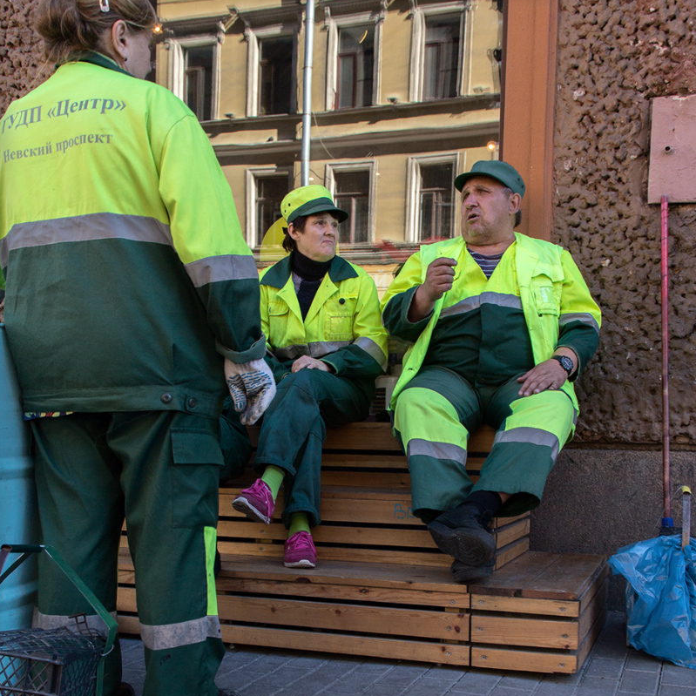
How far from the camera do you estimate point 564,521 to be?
4.04m

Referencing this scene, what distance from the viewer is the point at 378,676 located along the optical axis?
2889mm

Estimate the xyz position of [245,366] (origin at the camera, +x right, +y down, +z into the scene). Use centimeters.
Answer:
(-29, 5, 237)

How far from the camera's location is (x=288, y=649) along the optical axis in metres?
3.19

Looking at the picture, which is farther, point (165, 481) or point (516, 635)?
point (516, 635)

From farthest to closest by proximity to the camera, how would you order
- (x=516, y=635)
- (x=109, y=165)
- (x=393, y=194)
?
1. (x=393, y=194)
2. (x=516, y=635)
3. (x=109, y=165)

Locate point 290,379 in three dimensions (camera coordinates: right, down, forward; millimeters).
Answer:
(-246, 134, 3548)

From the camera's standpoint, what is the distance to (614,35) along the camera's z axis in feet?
13.5

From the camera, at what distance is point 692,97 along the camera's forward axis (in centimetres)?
396

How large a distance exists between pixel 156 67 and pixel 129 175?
4.04 metres

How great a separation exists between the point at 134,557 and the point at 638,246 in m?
2.86

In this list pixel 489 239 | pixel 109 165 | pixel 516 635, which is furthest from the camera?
pixel 489 239

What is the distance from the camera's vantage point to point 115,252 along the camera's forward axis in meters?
2.23

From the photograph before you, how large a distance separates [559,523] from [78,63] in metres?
2.98

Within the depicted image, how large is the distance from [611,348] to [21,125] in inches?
113

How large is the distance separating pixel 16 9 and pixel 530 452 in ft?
15.0

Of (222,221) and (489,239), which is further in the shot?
(489,239)

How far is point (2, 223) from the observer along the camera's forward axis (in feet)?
7.91

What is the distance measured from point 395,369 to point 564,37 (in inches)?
75.4

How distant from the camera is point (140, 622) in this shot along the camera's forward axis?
2248mm

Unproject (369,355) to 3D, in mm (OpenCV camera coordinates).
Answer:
(103, 37, 3893)

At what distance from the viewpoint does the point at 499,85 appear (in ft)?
15.6

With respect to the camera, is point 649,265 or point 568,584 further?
point 649,265
